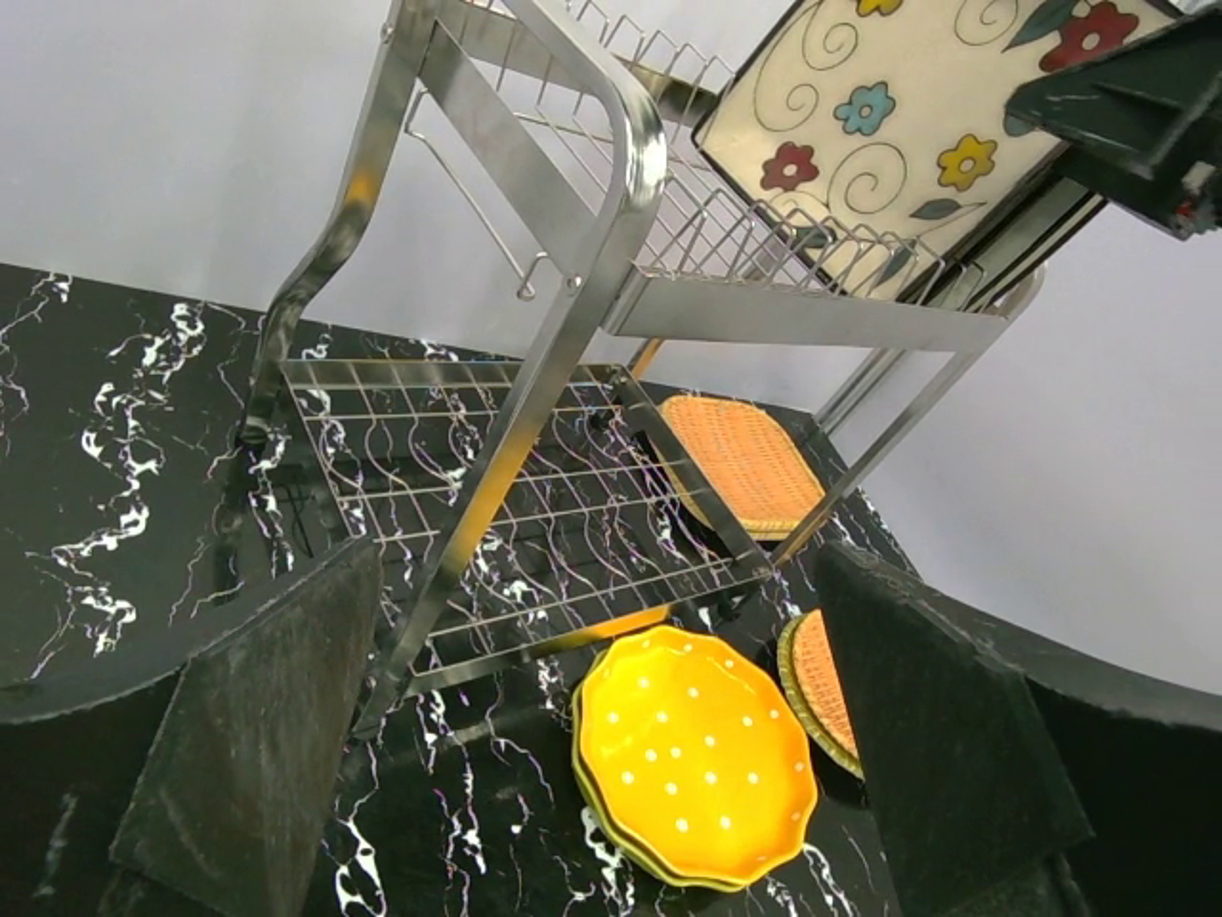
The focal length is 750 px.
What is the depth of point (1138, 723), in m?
0.062
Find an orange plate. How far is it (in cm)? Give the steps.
Location: (694, 746)
Opposite edges: (624, 639), (766, 872)
Apparent size = √((766 − 624)² + (872 − 639)²) = 273 px
True size ≈ 19.2 cm
Distance = focal length × true size / apparent size = 750 × 19.2 / 273 = 52.7 cm
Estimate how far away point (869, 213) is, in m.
0.465
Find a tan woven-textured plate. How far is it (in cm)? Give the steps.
Location: (808, 667)
Opposite edges: (794, 622), (830, 756)
Apparent size = √((830 − 794)² + (756 − 622)²) = 139 px
True size ≈ 12.7 cm
Distance = focal length × true size / apparent size = 750 × 12.7 / 139 = 68.5 cm
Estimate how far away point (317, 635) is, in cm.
11.4
